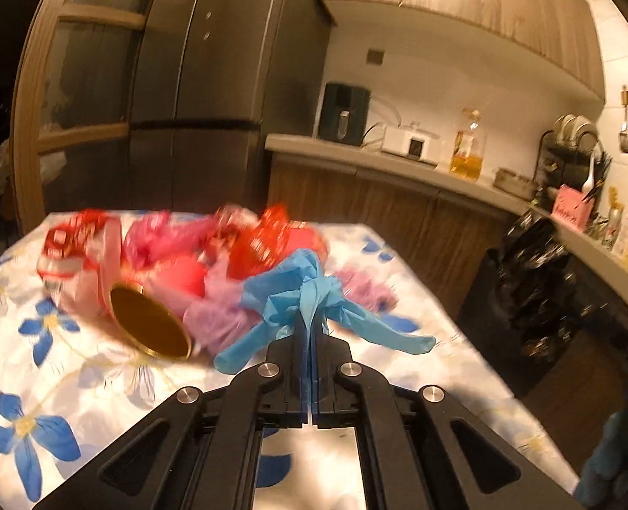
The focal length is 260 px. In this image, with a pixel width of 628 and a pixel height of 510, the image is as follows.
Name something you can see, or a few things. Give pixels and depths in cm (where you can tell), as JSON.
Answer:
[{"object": "red-and-white packet", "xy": [80, 243]}, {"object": "lilac plastic wad", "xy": [220, 312], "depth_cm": 17.9}, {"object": "blue glove", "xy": [297, 299], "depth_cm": 12.6}, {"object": "bench", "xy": [55, 384]}]

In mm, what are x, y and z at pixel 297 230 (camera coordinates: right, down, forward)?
(-20, -30, 322)

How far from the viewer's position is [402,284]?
0.378m

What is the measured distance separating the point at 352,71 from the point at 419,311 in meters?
1.342

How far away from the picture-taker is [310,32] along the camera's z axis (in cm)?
87.0

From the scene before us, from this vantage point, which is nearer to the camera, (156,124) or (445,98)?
(156,124)

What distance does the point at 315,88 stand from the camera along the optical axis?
1.156m

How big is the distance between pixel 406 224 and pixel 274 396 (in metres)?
0.877

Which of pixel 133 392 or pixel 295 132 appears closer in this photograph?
pixel 133 392

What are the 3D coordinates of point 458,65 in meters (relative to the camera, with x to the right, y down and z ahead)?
(0.779, -1.008, 0.963)

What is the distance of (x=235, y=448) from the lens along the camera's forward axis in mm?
48

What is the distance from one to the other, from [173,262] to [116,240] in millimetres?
57

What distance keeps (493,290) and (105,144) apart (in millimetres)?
1474

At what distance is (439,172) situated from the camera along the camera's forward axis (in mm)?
757

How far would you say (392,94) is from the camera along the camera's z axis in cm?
114.4

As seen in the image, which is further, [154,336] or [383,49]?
[383,49]

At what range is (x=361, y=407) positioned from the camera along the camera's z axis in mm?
67

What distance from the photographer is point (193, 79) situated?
72.7 centimetres
